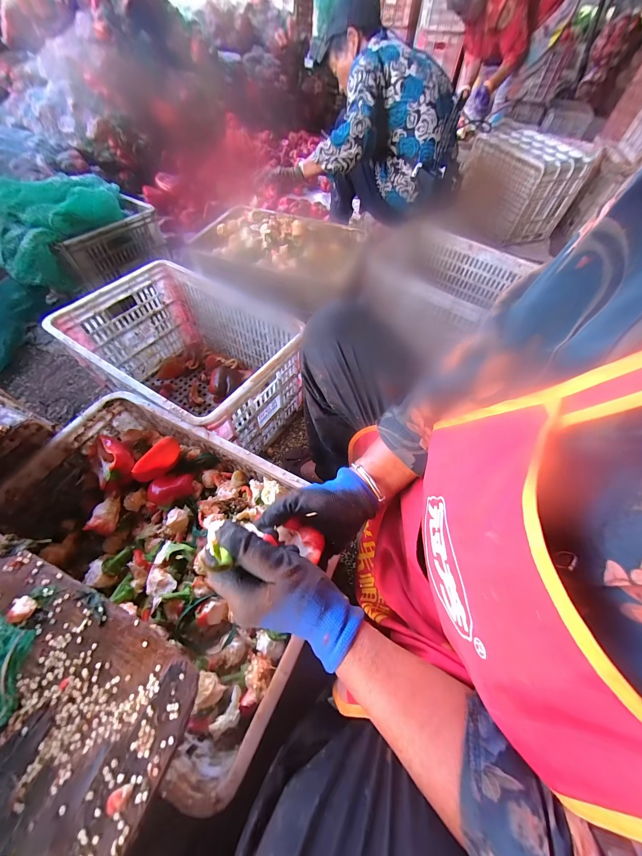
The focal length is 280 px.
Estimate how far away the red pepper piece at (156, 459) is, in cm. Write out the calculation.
Edge pixels: (138, 481), (178, 441)
Real size ≈ 10.4 cm
Size in the image = √((178 - 138)² + (481 - 441)²) = 57 px
Depth = focal length × real size / size in the image = 280 × 10.4 / 57 = 51.1 cm
